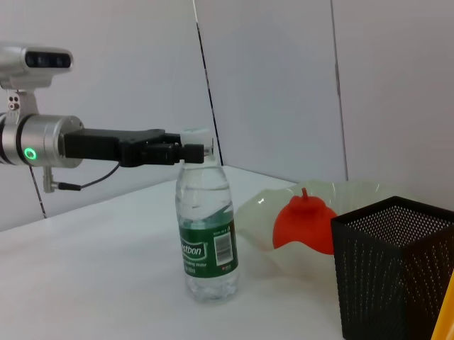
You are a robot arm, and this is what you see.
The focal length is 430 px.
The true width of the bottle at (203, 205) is 0.06 m.
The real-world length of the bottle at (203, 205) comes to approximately 0.18 m.
